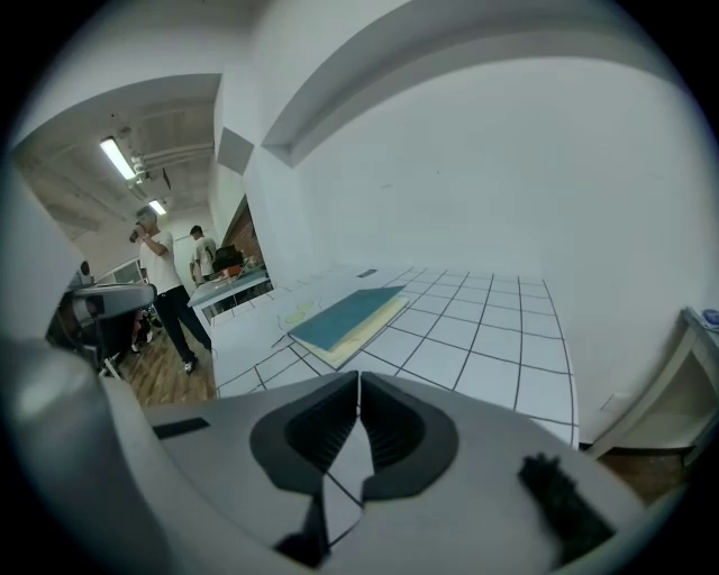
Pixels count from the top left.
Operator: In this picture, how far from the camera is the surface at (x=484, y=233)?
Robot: 38.4 centimeters
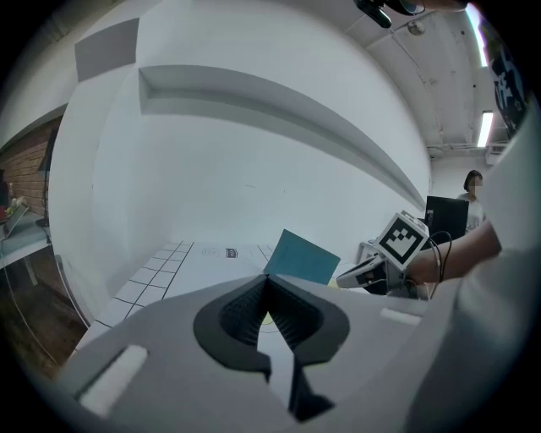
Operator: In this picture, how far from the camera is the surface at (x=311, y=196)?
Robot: 70.8 centimeters
